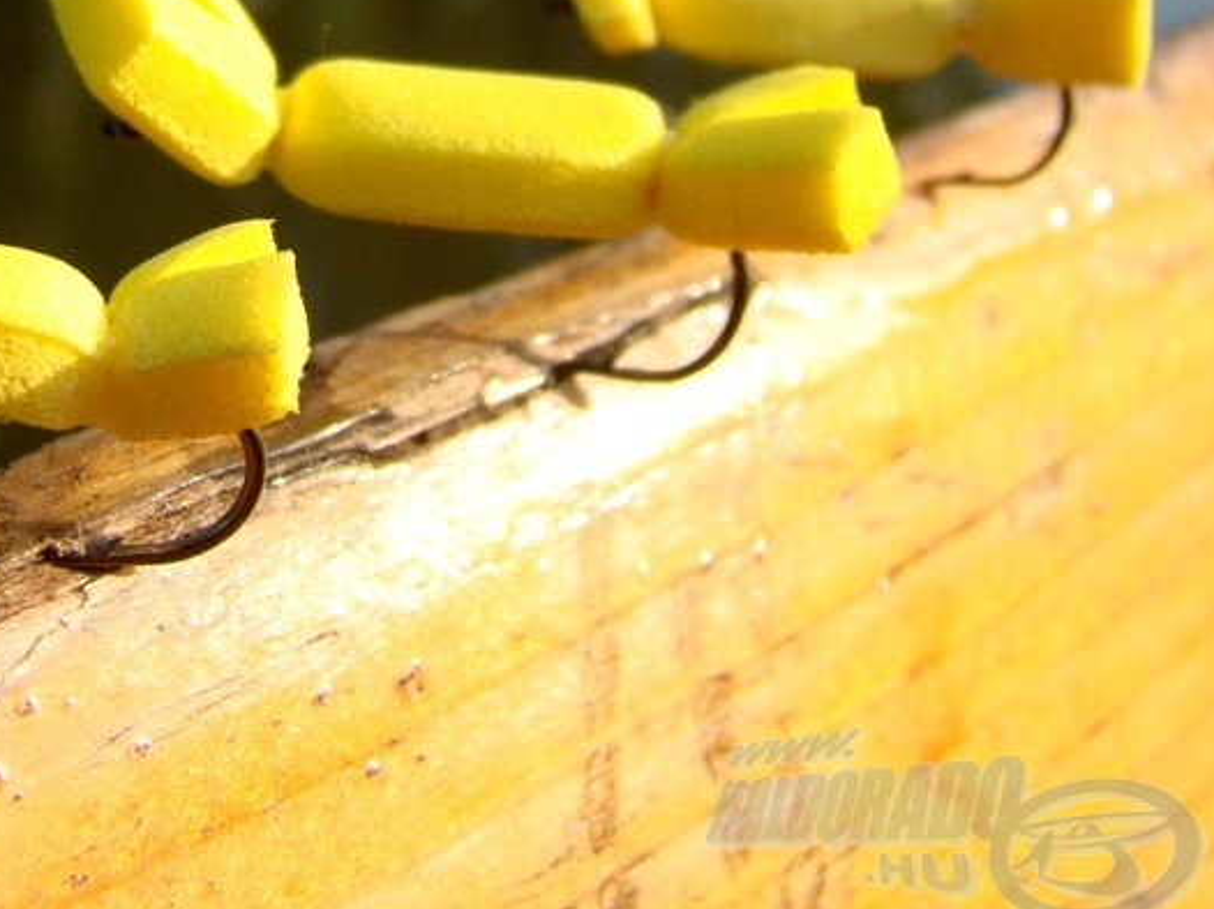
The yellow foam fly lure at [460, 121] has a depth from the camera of ten centimetres.
